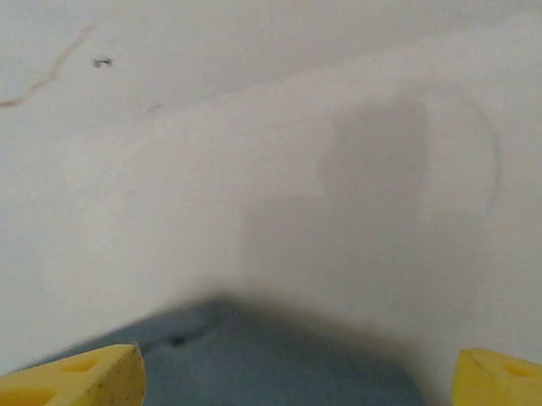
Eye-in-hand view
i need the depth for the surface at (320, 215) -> It's roughly 5.3 in from the lens.
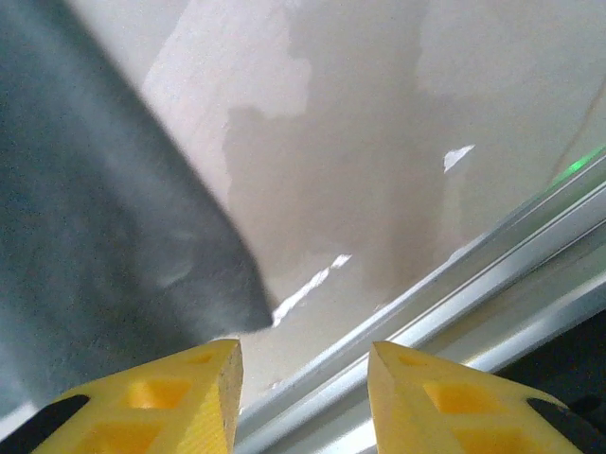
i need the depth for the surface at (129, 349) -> It's roughly 4.9 in from the lens.
